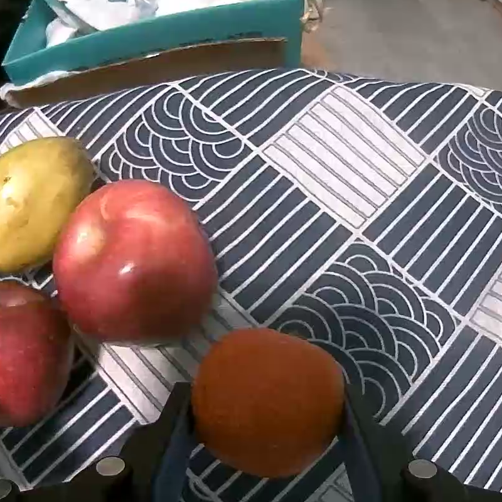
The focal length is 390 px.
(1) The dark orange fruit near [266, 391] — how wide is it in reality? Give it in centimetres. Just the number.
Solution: 4.2
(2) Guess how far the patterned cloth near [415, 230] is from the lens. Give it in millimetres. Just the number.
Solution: 198
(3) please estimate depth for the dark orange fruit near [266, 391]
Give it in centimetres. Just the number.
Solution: 9.7
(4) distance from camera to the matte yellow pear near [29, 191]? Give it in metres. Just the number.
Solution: 0.151
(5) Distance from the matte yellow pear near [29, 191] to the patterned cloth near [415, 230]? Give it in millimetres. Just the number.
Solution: 198
